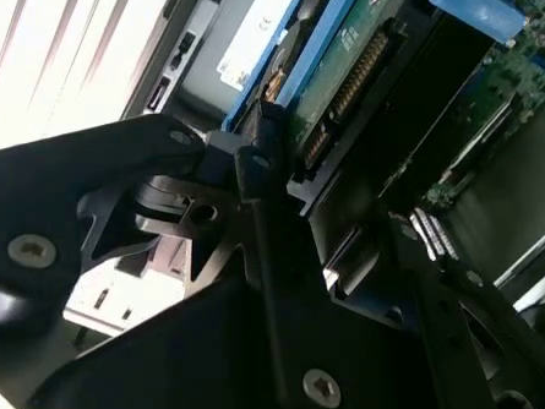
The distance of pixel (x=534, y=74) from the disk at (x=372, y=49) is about 44 cm.
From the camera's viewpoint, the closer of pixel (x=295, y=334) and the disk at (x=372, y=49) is pixel (x=295, y=334).
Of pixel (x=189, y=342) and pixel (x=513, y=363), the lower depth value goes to pixel (x=189, y=342).
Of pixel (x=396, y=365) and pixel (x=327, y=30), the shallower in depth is pixel (x=396, y=365).
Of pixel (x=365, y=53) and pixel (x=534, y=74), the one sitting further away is pixel (x=534, y=74).
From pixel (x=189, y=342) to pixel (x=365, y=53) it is 8 cm.
